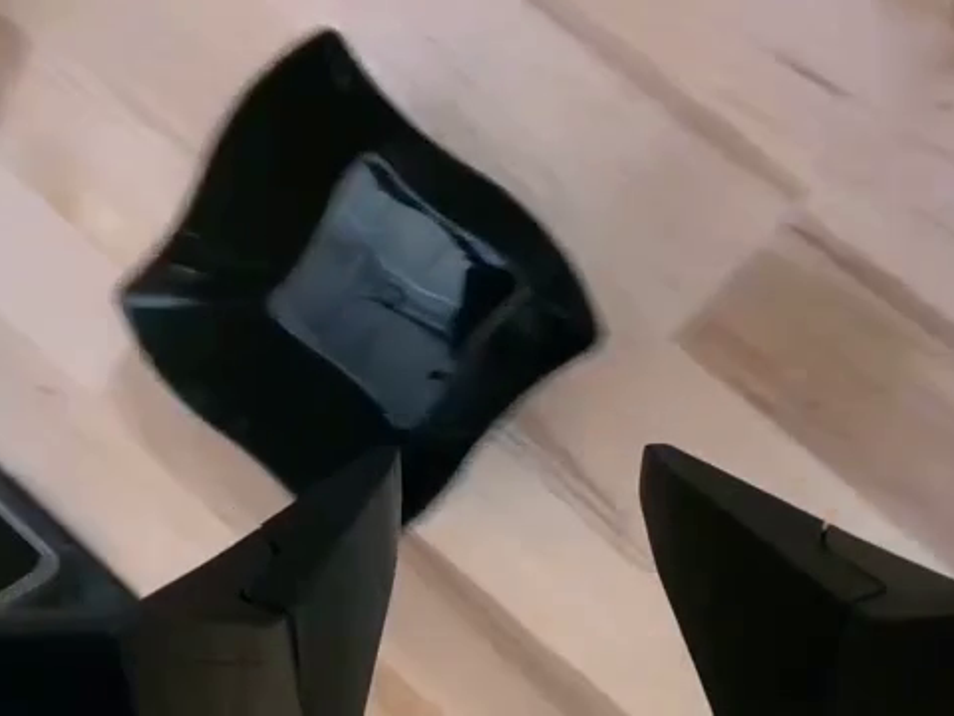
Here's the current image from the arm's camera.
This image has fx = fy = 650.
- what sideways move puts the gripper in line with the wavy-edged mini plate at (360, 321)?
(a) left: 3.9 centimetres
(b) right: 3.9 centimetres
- a
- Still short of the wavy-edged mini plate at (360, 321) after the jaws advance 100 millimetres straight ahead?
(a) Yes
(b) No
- b
